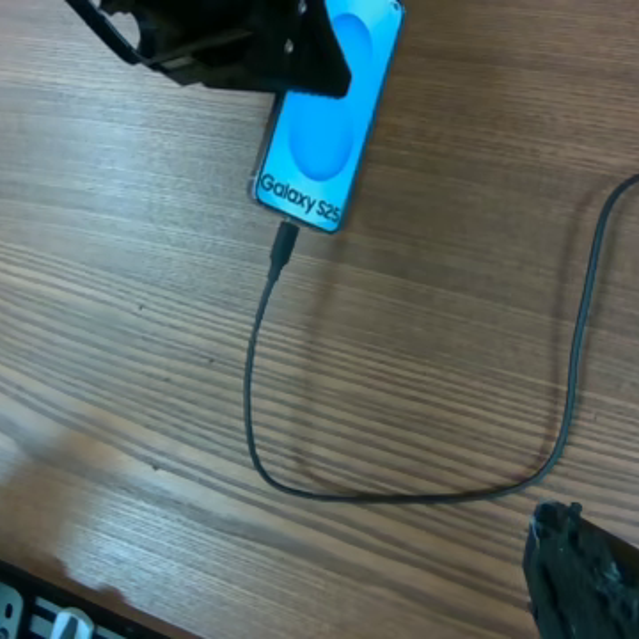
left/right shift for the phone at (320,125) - right: 4.1 cm
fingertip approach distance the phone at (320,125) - 29.5 cm
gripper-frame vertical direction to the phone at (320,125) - up
